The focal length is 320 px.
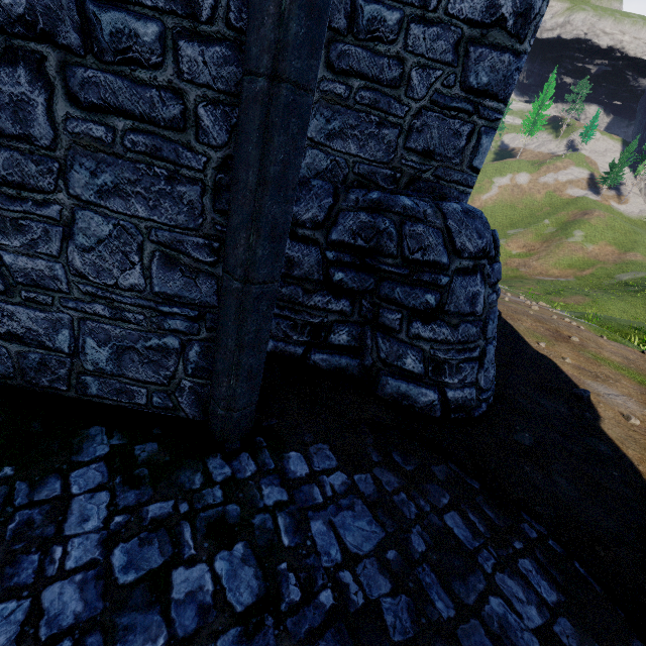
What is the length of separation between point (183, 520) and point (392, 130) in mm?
5004

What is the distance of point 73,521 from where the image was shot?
247 cm

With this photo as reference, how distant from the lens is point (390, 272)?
4.41 m

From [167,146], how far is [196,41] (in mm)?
675

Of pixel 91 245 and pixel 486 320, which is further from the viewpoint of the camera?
pixel 486 320

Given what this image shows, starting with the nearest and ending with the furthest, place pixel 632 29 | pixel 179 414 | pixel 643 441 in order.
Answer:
1. pixel 179 414
2. pixel 643 441
3. pixel 632 29

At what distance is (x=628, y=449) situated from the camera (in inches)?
198

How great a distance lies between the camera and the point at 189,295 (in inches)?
113

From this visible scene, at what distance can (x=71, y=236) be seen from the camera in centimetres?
265

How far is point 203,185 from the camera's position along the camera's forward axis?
8.09 ft

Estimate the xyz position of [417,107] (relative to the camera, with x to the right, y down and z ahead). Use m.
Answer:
(1.24, -2.83, 4.24)

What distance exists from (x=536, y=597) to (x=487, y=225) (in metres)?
3.99

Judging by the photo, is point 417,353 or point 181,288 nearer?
point 181,288

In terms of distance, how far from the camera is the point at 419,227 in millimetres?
4219

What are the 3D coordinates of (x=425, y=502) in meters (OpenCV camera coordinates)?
(1.07, 1.86, 3.36)

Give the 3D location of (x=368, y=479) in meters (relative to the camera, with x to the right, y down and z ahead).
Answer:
(0.49, 1.67, 3.44)

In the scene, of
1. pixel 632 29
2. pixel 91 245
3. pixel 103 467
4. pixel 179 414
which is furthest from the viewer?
pixel 632 29

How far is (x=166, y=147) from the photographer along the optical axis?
236 cm

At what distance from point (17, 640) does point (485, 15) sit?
691cm

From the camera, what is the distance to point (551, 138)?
76.7 meters

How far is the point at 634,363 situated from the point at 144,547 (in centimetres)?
1156

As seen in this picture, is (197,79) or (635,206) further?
(635,206)

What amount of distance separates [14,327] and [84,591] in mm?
2350
